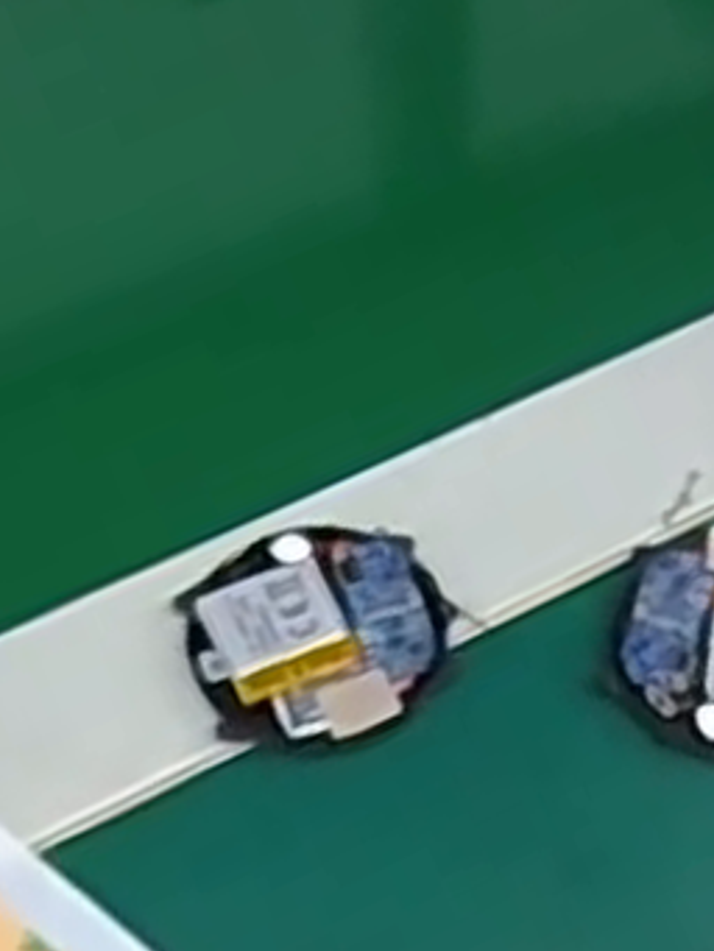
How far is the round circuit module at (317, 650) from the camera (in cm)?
35.2
